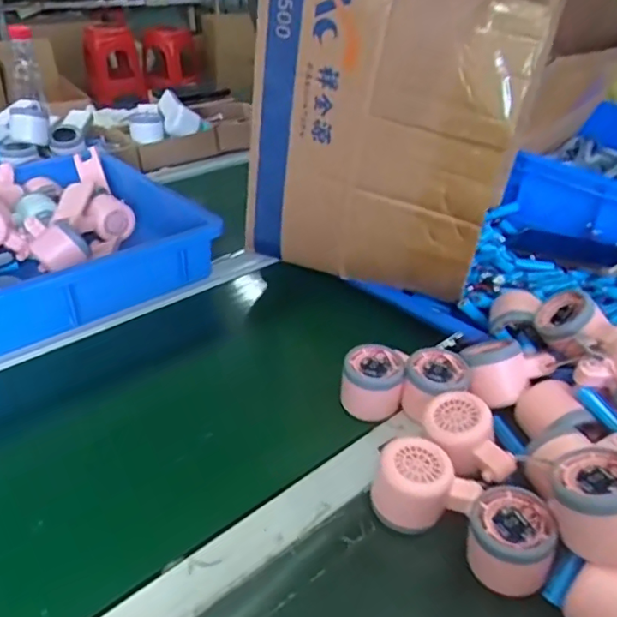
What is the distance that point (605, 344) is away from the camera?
518 mm

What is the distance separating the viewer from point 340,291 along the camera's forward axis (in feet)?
2.470

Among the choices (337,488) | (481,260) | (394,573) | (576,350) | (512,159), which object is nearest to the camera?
(394,573)

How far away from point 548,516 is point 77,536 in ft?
2.286

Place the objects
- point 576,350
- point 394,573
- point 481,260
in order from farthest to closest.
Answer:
point 481,260 → point 576,350 → point 394,573

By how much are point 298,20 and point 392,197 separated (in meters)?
0.190

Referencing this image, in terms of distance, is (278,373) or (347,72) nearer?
(347,72)

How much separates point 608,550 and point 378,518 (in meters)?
0.163

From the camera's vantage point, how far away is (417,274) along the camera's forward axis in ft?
2.063

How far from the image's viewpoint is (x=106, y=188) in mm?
864

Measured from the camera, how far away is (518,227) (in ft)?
2.727

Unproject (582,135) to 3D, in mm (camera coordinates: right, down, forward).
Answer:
(510, -322, 1071)

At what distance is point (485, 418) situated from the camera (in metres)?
0.470

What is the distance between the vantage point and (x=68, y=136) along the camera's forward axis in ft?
3.238

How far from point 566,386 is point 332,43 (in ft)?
1.254

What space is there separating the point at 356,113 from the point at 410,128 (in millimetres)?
59

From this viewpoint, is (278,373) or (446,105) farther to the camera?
(278,373)

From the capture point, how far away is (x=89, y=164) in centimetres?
88.8

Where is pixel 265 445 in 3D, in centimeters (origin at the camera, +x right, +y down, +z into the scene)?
(-6.8, 21.6, 90.7)

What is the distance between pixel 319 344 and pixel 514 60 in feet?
1.485

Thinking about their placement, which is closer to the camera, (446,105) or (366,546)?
(366,546)

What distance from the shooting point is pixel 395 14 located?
50.4 centimetres

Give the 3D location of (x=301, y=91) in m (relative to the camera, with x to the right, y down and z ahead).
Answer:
(-0.007, -0.217, 0.575)
